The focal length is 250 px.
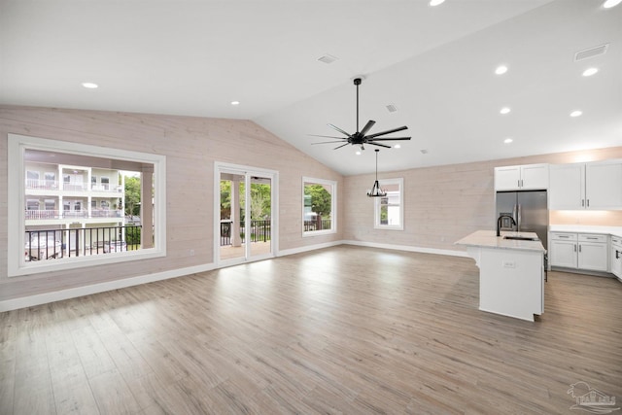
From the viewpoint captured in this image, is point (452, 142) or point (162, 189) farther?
point (452, 142)

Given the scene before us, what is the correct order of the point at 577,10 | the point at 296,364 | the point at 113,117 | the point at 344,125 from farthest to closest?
the point at 344,125 → the point at 113,117 → the point at 577,10 → the point at 296,364

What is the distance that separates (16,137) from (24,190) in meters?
0.70

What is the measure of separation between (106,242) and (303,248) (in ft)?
15.7

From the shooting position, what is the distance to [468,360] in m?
2.22

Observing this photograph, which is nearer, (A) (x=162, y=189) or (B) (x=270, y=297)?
(B) (x=270, y=297)

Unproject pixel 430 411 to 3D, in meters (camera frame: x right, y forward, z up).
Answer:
(0.78, 1.66, -1.33)

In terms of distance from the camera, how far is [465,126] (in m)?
5.23

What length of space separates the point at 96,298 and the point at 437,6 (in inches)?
221

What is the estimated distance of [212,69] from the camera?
3070 mm

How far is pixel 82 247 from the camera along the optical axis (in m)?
4.12

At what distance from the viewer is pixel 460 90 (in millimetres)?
4203

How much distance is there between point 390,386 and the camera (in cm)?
191

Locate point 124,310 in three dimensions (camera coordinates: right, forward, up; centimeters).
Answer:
(-244, 334, -135)

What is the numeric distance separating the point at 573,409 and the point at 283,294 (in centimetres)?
311

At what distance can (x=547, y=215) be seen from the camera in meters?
5.31

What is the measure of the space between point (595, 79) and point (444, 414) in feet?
16.0

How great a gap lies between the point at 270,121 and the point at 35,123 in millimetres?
4039

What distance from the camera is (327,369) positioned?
2105 mm

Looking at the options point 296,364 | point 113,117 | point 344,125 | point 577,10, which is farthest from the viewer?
point 344,125

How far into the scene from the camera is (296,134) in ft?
22.0

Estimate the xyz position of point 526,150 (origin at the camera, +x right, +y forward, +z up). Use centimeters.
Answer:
(491, 580, 131)
